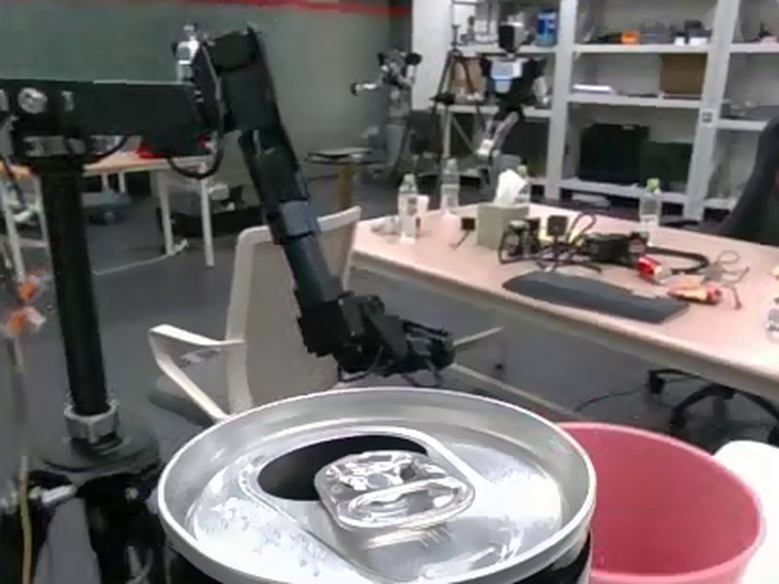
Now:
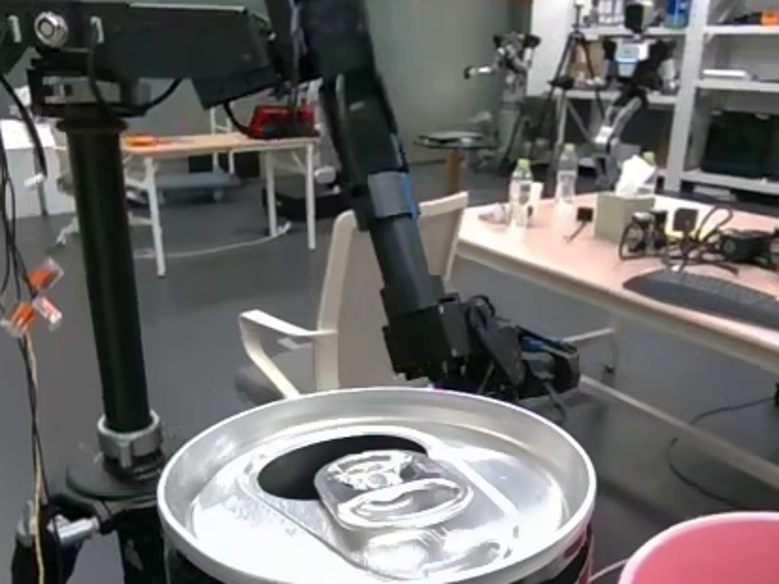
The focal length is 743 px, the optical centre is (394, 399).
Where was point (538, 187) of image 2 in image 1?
[424, 199]
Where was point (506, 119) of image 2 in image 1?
[393, 133]
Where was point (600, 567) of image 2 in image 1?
hidden
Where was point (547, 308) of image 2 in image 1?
[442, 312]
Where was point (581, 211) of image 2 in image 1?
[465, 221]
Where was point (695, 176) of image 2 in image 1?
[572, 184]
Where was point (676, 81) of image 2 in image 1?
[548, 97]
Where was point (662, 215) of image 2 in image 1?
[536, 222]
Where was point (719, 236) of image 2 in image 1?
[585, 239]
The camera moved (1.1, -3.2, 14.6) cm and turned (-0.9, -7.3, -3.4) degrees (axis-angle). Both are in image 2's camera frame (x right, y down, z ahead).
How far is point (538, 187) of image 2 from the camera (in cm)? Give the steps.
Same point in image 1: (424, 199)
Lens distortion: small
Corrected for the turn = (424, 199) rotated by (0.9, 7.3, 3.4) degrees = (533, 188)
Shift in x = 533 − 538 = -5 px, too small to triangulate
Estimated depth ≈ 238.7 cm
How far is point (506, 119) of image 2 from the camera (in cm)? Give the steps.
Same point in image 1: (393, 133)
Lens distortion: small
Corrected for the turn = (393, 133) rotated by (0.9, 7.3, 3.4) degrees = (505, 120)
Shift in x = 505 − 506 = -1 px, too small to triangulate
Estimated depth ≈ 754.6 cm
